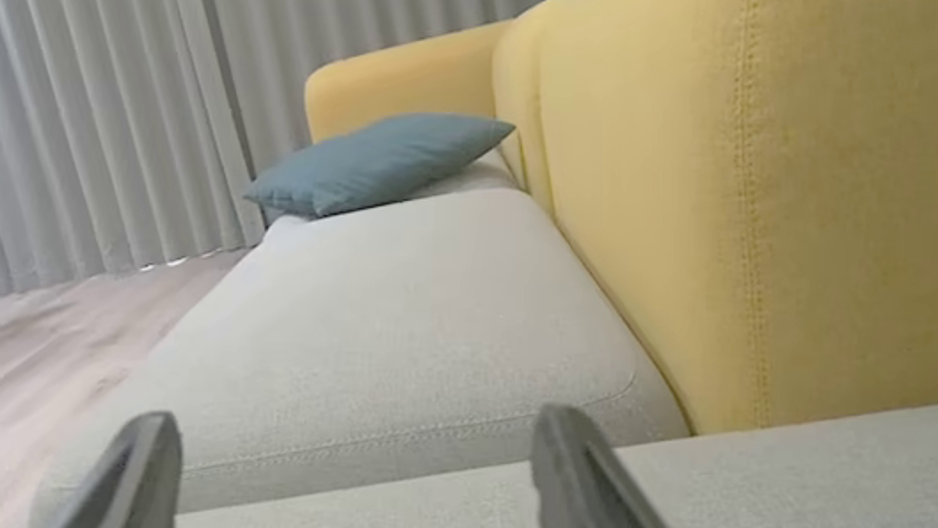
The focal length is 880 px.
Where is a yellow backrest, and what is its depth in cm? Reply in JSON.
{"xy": [860, 107], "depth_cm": 52.0}
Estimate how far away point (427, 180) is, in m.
1.816
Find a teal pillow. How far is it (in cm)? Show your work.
Pixel: (370, 166)
Opposite edges: (264, 205), (498, 121)
Span in pixels = sqrt((498 - 264)^2 + (205 - 121)^2) = 249 px
Real span ≈ 52.7 cm
Depth = focal length * real span / span in pixels = 880 * 52.7 / 249 = 186.2 cm
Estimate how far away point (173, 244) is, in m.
4.023
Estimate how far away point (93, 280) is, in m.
3.995
